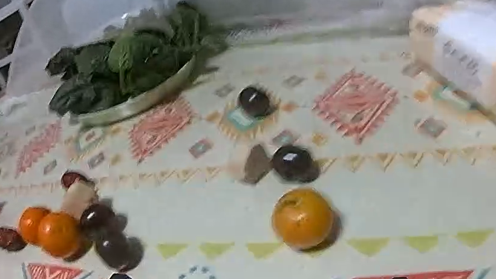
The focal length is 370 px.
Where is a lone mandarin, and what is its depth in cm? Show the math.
Pixel: (302, 219)
Edges: (281, 196), (325, 240)
Span in pixels = √((325 − 281)² + (240 − 196)²) = 62 px
True span ≈ 3.3 cm
Depth = focal length × true span / span in pixels = 370 × 3.3 / 62 = 19.7 cm
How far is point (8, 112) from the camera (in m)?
0.540
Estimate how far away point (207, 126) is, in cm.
32.5
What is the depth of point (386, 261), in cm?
18.8
